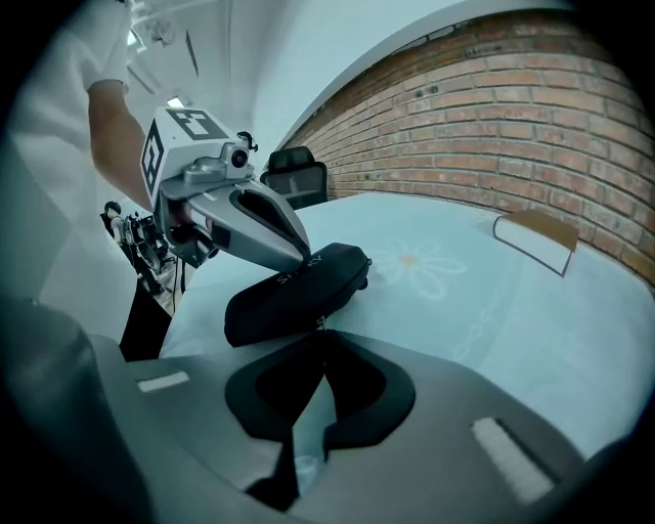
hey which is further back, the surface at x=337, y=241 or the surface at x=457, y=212 The surface at x=457, y=212
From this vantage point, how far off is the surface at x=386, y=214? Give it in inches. About 16.5 inches
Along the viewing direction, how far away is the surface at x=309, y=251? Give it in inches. About 5.1 inches
